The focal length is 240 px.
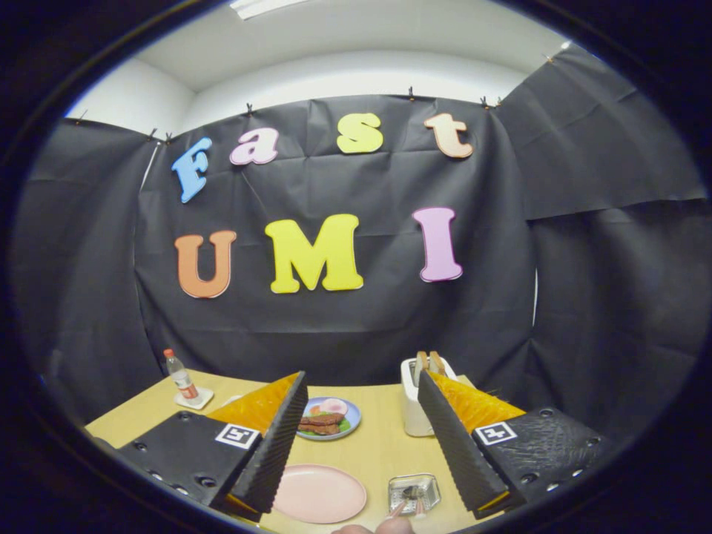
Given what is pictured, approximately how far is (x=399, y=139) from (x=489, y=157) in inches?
16.34

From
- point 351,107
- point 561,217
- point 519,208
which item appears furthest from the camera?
point 351,107

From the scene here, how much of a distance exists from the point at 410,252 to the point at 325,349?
0.513 metres

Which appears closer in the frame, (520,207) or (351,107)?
(520,207)

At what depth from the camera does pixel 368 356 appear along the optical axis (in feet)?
2.709

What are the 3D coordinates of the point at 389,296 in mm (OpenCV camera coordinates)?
(117, 119, 840)

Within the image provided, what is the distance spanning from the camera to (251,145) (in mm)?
899

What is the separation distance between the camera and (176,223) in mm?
878

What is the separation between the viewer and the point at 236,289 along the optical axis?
2.794ft

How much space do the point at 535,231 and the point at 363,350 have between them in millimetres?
887

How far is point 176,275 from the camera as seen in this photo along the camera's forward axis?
851 mm

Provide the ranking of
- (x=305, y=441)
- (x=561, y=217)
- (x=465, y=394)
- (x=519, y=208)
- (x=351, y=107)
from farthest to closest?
(x=351, y=107) → (x=519, y=208) → (x=561, y=217) → (x=305, y=441) → (x=465, y=394)

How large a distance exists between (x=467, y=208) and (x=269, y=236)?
78.0cm

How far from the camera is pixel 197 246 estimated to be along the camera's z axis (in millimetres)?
866

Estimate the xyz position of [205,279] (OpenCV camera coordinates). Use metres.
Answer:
(-0.629, 0.055, 0.854)

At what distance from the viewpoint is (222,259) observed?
34.02 inches

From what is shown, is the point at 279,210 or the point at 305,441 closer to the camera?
the point at 305,441

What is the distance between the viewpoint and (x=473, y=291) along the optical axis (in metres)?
0.835

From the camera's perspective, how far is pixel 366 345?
2.717 feet

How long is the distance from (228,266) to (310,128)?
2.535ft

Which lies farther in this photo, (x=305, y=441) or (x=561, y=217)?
(x=561, y=217)

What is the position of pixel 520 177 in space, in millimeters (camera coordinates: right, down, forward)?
(725, -467, 805)

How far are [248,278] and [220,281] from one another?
0.135m
